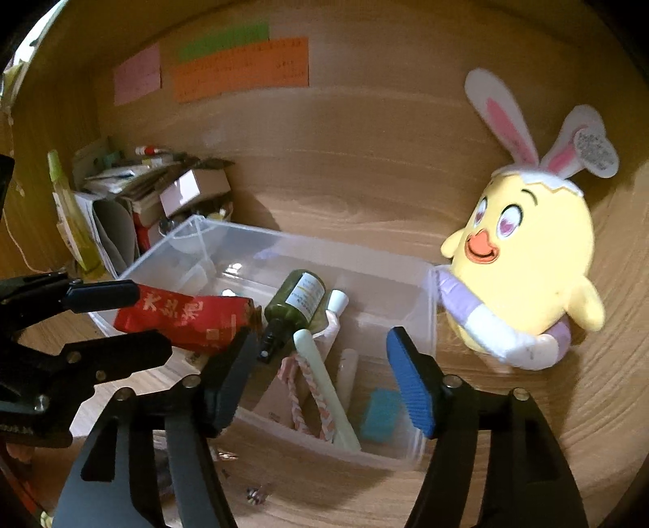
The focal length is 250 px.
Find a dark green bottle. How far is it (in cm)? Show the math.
Pixel: (289, 312)
Edges: (268, 304), (303, 328)
Size in pixels = √((303 − 268)² + (328 − 304)²) = 42 px
True size ≈ 3.6 cm
Depth = focal length × true size / size in pixels = 250 × 3.6 / 42 = 21.4 cm
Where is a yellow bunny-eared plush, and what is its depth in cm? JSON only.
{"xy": [521, 254], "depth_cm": 13.8}
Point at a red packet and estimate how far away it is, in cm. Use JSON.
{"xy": [203, 325], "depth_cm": 18.9}
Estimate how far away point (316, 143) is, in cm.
26.8
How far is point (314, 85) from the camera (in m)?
0.22
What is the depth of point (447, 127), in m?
0.21
